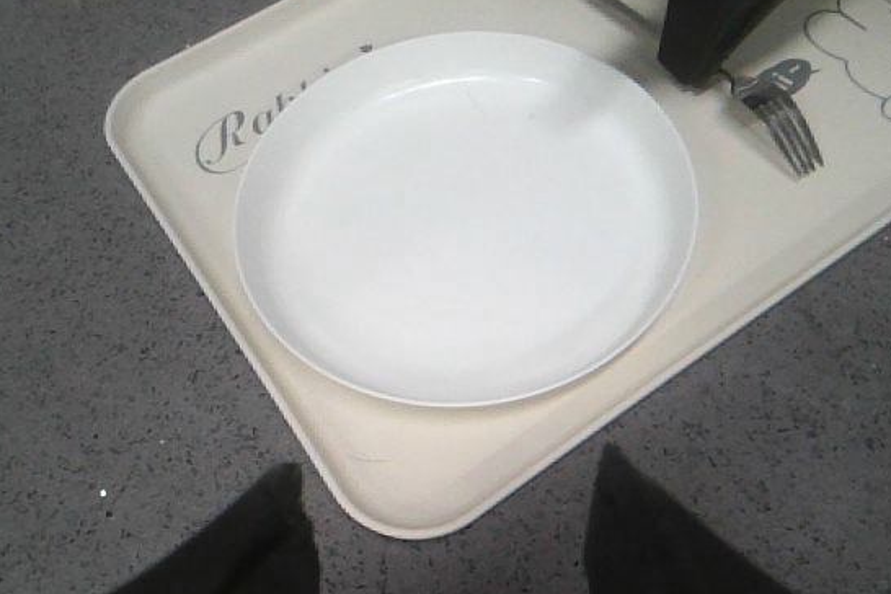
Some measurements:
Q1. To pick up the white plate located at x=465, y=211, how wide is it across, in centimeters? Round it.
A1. 18 cm

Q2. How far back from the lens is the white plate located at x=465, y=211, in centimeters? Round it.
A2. 34 cm

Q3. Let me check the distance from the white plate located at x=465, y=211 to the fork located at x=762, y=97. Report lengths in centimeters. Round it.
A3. 13 cm

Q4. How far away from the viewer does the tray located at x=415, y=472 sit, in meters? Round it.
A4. 0.29 m

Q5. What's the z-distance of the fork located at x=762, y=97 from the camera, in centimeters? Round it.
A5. 34 cm

